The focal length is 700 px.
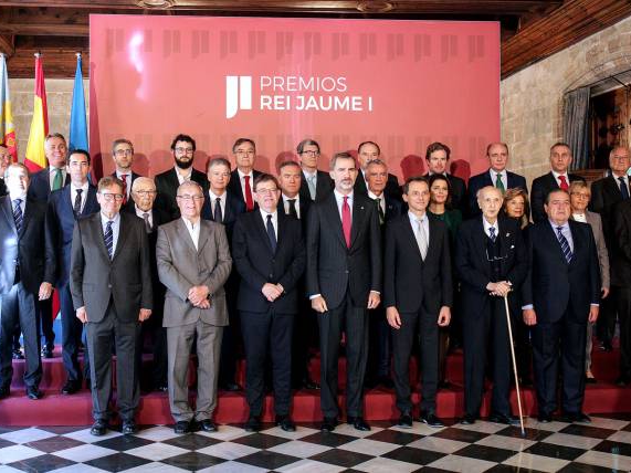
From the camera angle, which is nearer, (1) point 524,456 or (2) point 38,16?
(1) point 524,456

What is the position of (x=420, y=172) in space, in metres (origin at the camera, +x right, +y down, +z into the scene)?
(0.94, -0.57, 6.30)

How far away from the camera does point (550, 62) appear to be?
30.1 feet

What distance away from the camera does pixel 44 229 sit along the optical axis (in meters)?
4.74

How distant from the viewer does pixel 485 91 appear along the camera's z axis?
253 inches

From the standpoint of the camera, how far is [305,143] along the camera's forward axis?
528 cm

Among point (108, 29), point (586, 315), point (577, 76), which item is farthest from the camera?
point (577, 76)

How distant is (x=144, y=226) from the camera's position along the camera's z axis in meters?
4.45

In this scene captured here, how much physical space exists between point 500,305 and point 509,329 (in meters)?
0.22

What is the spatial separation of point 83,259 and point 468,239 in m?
2.50

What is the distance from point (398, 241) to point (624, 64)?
468 centimetres

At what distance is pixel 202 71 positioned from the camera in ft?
20.1

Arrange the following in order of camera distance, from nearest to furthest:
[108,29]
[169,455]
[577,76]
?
[169,455] < [108,29] < [577,76]

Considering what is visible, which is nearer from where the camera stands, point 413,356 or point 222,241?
point 222,241

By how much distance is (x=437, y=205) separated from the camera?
4907 millimetres

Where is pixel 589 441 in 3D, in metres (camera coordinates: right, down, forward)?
(1.71, 1.28, 4.39)

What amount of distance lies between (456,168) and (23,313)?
151 inches

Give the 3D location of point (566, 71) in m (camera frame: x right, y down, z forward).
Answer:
(3.14, -2.07, 8.82)

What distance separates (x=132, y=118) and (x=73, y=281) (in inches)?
83.9

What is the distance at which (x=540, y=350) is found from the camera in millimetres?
4869

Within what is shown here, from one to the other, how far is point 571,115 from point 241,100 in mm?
4605

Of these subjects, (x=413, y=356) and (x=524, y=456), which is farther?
(x=413, y=356)

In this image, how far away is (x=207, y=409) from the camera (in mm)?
4546
